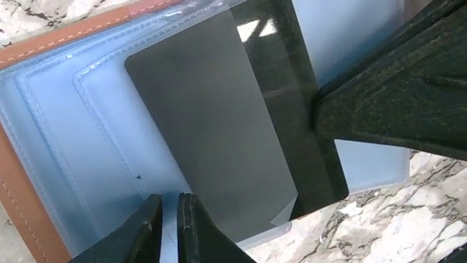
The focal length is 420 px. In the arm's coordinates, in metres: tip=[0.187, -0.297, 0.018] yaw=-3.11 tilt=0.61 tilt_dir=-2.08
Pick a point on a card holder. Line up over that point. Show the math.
Card holder: at (1, 146)
Going straight down, the gripper lands at: (162, 191)
Gap right in the picture ≈ -0.053 m
Gap up in the picture ≈ 0.027 m
Picture right, in the arm's axes = (cos(yaw), sin(yaw)) = (cos(-3.11), sin(-3.11)) = (-1.000, -0.032)
Picture up, in the arm's axes = (-sin(yaw), cos(yaw)) = (0.032, -1.000)
Move = gap right * picture right + gap up * picture up = -0.053 * (-1.000, -0.032) + 0.027 * (0.032, -1.000) = (0.054, -0.025) m
Target = tip + move = (0.187, -0.297) + (0.054, -0.025) = (0.241, -0.322) m
Length of the move = sqrt(0.054^2 + (-0.025)^2) = 0.060 m
Already lined up (within 0.02 m)? 0.060 >= 0.02, so no
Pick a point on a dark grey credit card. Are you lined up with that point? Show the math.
Dark grey credit card: at (222, 107)
Going straight down, the gripper lands at: (162, 191)
Gap right in the picture ≈ 0.017 m
Gap up in the picture ≈ 0.034 m
Picture right, in the arm's axes = (cos(yaw), sin(yaw)) = (cos(-3.11), sin(-3.11)) = (-1.000, -0.032)
Picture up, in the arm's axes = (-sin(yaw), cos(yaw)) = (0.032, -1.000)
Move = gap right * picture right + gap up * picture up = 0.017 * (-1.000, -0.032) + 0.034 * (0.032, -1.000) = (-0.016, -0.035) m
Target = tip + move = (0.187, -0.297) + (-0.016, -0.035) = (0.171, -0.332) m
Length of the move = sqrt((-0.016)^2 + (-0.035)^2) = 0.038 m
Lined up (within 0.02 m)? 0.038 >= 0.02, so no
